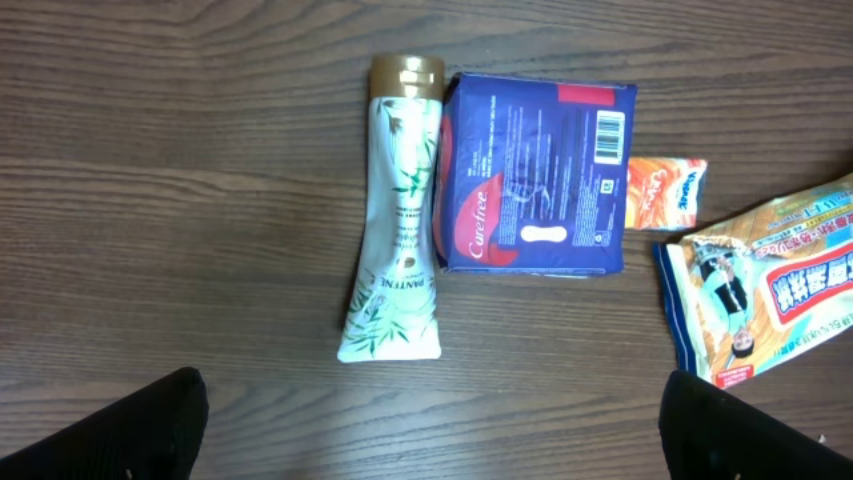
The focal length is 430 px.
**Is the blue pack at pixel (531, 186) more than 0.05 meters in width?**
Yes.

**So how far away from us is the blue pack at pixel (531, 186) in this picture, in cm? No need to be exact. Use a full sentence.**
The blue pack at pixel (531, 186) appears at a camera distance of 27 centimeters.

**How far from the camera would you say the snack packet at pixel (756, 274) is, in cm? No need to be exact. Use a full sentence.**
The snack packet at pixel (756, 274) appears at a camera distance of 32 centimeters.

